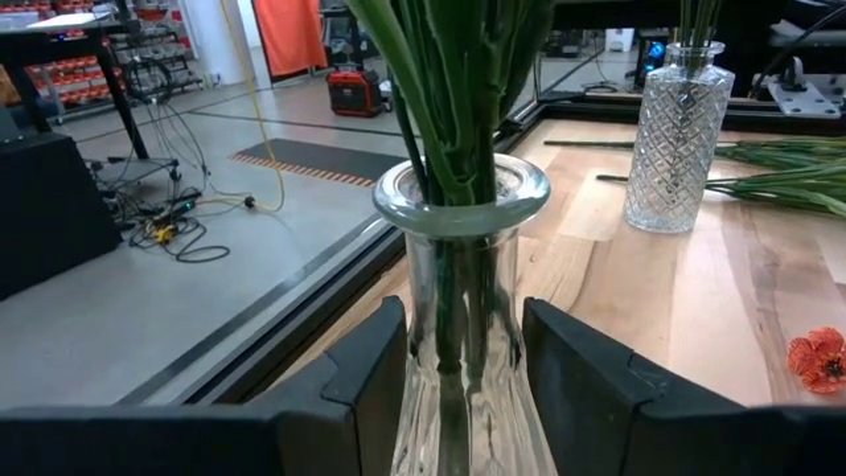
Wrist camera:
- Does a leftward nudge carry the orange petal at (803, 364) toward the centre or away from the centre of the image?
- toward the centre
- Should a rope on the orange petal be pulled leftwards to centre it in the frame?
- yes
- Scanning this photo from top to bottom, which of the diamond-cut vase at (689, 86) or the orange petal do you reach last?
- the orange petal
